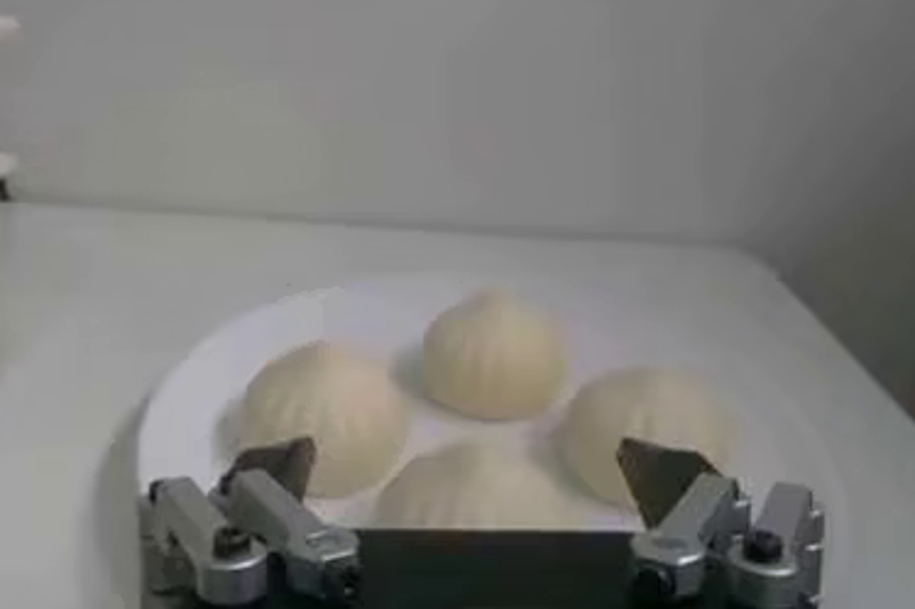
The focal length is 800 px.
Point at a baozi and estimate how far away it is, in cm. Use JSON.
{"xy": [490, 353], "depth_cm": 40.4}
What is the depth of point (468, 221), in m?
0.67
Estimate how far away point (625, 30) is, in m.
0.60
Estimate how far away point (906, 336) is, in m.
0.72
